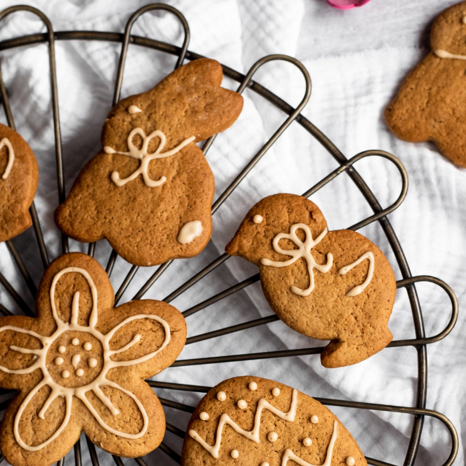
Input: Where along the depth axis is the round wire cooling rack, counting from the camera, in inches? Just the number.
Output: 21.1
Input: distance from camera to the flower-shaped gingerbread cookie seen at column 79, row 367, in inches? Just the number.
Output: 19.0
Input: What's the z-distance of the spot at pixel column 138, row 382 from the camera, in inches? Just the number.
Output: 19.1
Input: Tell me how far into the scene the spot at pixel column 84, row 50 sits, measured from the camera. Measure in inches. Just the number.
Output: 21.0
Input: Give the depth of the spot at pixel column 111, row 6 relative to the camera. Measure in inches. Just the number.
Output: 21.7
Input: Let me check the distance from the flower-shaped gingerbread cookie seen at column 79, row 367 to the round wire cooling rack seen at column 0, row 400. Measure in inches. Just the number.
Output: 2.8
